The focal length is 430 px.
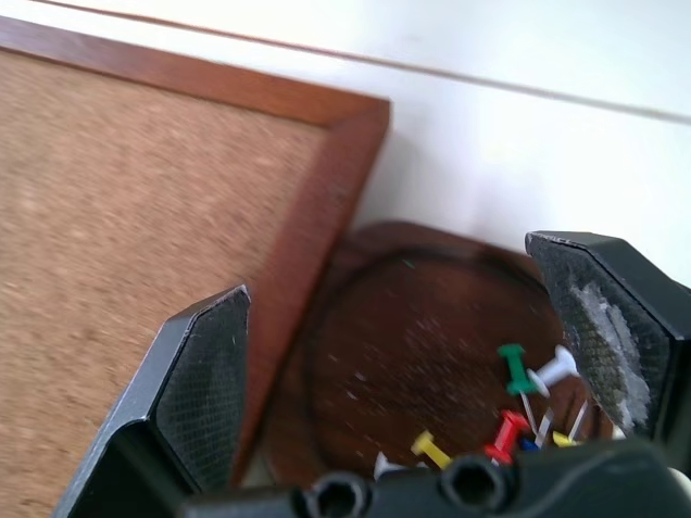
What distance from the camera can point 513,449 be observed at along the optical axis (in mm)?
123

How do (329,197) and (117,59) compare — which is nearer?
(329,197)

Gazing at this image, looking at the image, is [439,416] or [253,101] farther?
[253,101]

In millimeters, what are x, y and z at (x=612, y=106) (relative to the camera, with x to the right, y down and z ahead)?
(114, -65, 183)

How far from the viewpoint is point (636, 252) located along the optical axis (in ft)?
0.242

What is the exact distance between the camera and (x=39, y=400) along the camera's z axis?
0.413ft

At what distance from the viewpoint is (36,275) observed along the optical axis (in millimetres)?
142

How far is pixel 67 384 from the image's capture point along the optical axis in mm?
128

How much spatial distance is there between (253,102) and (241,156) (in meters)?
0.026

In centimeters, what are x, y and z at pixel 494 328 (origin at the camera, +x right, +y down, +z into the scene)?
(4.8, 2.2, 13.8)

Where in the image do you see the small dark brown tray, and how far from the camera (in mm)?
(423, 346), 135 mm

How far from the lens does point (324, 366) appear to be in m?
0.131

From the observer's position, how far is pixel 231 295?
0.310 feet

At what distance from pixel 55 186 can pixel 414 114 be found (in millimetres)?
142

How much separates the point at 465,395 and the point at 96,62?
0.663 ft

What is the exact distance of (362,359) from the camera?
5.23 inches

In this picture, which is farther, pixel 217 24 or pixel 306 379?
pixel 217 24

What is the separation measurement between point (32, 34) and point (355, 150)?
0.171 m
